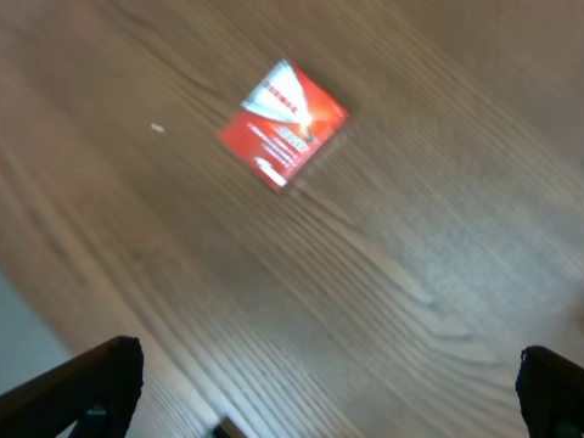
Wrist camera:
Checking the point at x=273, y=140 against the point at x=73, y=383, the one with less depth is the point at x=73, y=383.
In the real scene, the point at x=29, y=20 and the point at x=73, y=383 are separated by 45.6 centimetres, point to point.
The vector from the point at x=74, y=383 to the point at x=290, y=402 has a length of 29.0 centimetres.
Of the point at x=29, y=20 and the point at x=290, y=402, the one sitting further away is the point at x=29, y=20.
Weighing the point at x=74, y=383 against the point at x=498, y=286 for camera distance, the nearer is the point at x=74, y=383.
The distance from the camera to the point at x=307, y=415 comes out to 33.1 centimetres.
